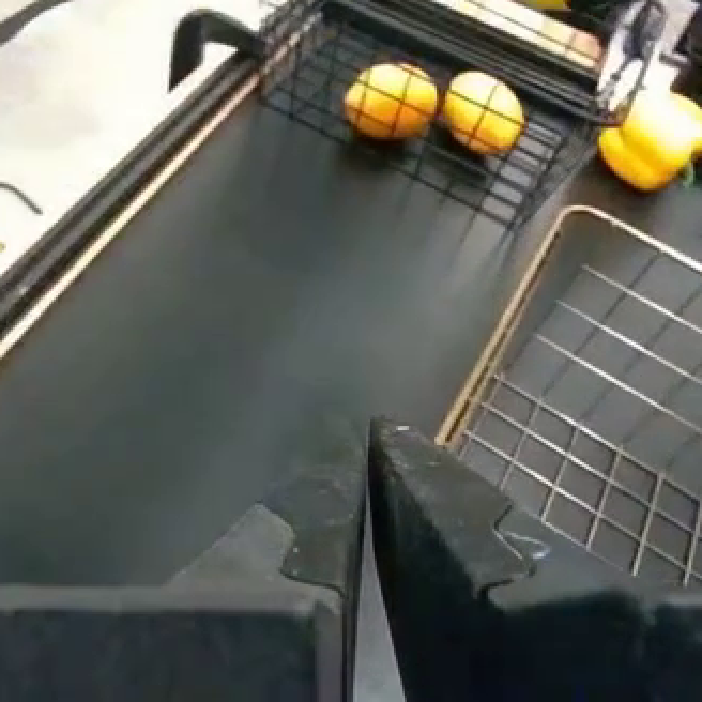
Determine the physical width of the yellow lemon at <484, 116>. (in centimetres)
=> 7cm
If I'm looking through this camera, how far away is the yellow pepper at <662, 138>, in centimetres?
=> 57cm
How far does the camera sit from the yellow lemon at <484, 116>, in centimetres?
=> 55cm
